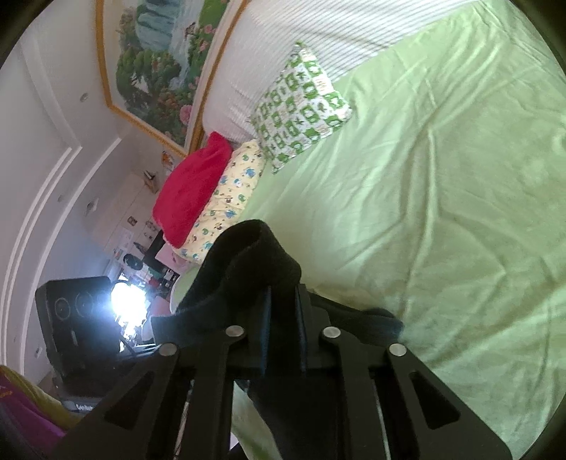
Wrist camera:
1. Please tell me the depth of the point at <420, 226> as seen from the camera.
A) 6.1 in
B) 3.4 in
A
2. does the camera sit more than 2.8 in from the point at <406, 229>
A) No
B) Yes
B
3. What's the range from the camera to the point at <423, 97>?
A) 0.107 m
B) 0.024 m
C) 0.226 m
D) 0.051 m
C
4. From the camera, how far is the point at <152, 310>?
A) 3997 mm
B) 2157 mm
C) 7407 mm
B
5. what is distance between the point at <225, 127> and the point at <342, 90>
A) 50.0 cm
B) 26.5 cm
A
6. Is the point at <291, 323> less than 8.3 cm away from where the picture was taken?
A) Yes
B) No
B
